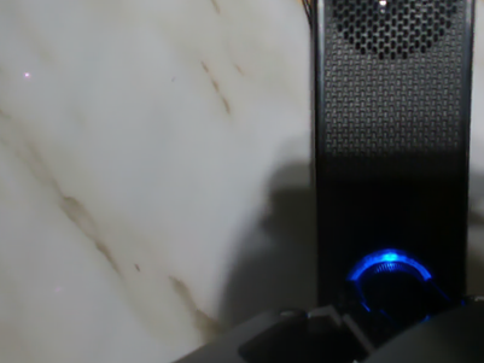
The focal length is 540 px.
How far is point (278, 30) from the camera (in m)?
0.262
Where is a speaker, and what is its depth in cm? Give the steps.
Position in the image: (394, 1)
Edge pixels: (314, 130), (468, 130)
Apparent size = 468 - 314 = 154 px
Physical size: about 5.9 cm
Depth = focal length * physical size / apparent size = 540 * 5.9 / 154 = 20.7 cm
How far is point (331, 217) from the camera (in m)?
0.219
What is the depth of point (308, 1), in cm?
26.0
